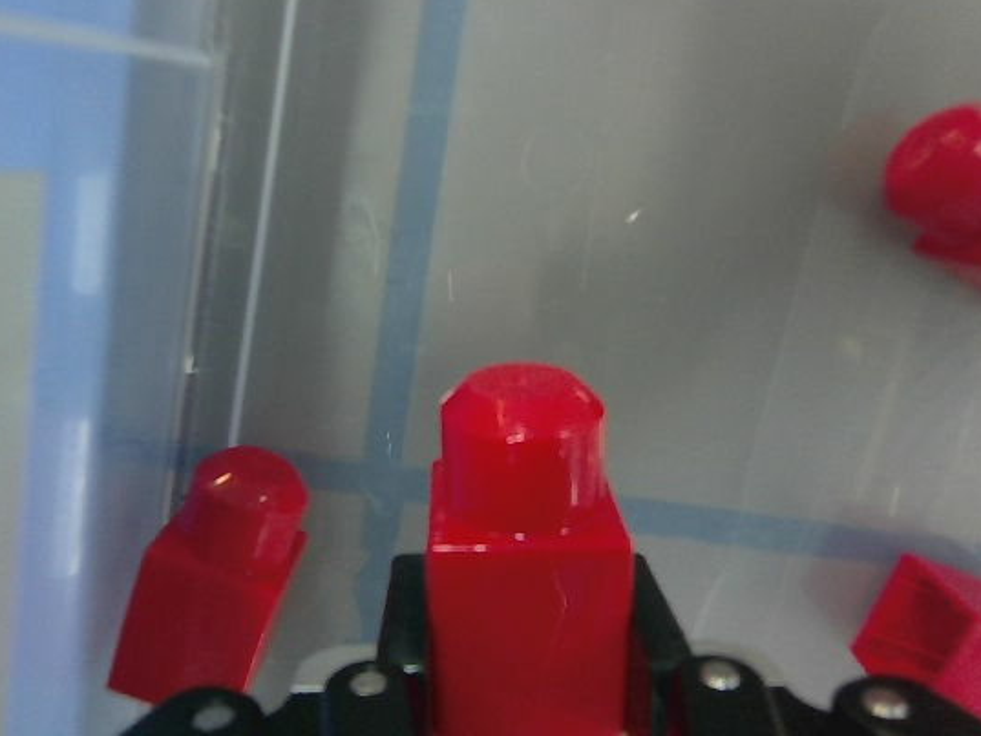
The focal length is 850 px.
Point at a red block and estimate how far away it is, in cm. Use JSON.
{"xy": [530, 561], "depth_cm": 13.3}
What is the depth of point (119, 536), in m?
0.191
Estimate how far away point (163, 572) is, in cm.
18.0
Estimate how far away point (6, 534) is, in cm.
14.1
